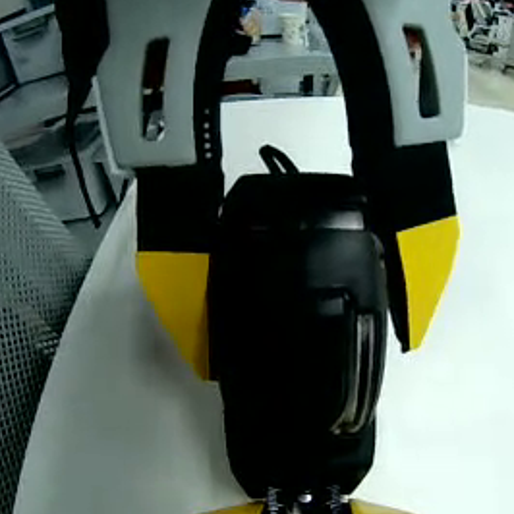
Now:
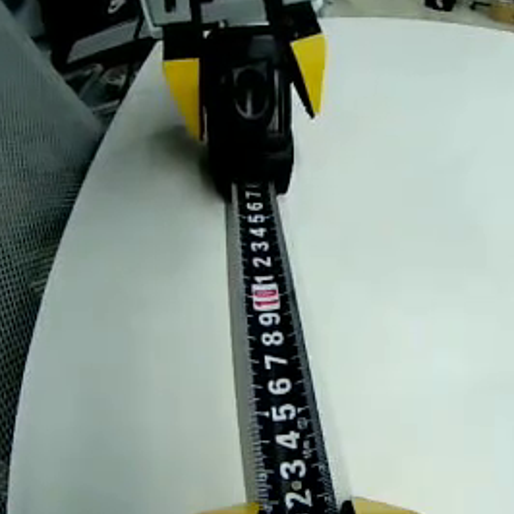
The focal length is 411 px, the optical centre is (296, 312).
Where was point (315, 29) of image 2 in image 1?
[449, 205]
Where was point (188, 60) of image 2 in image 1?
[196, 256]
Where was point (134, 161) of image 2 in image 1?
[118, 356]
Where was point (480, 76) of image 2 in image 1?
out of view
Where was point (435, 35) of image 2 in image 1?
[513, 134]
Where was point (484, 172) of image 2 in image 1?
out of view
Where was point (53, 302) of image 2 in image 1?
out of view
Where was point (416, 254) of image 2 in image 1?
out of view
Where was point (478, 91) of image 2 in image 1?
out of view
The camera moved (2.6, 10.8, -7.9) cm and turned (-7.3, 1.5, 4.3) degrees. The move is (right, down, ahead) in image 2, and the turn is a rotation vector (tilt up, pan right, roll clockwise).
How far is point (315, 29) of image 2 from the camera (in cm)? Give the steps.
Same point in image 1: (449, 205)
Lens distortion: too large to triangulate
Estimated depth ≈ 18.9 cm
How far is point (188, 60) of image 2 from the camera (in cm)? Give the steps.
Same point in image 1: (196, 256)
Lens distortion: too large to triangulate
Estimated depth ≈ 18.5 cm
